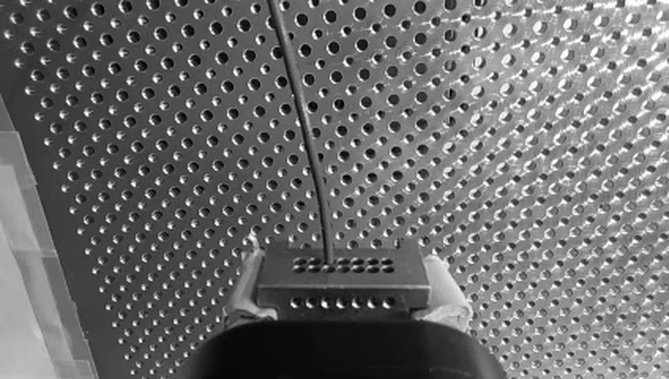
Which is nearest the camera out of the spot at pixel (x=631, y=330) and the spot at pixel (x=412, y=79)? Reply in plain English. Looks like the spot at pixel (x=412, y=79).
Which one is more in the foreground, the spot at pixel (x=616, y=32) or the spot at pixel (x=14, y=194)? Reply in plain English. I'd say the spot at pixel (x=616, y=32).
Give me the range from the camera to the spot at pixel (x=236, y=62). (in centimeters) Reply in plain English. About 34.1 cm.
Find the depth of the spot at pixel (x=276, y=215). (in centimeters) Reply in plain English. Approximately 39.3 cm.
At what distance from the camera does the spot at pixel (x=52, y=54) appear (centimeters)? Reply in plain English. About 34.5 cm.
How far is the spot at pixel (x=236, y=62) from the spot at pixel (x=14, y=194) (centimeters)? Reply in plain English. Roughly 22.4 cm.
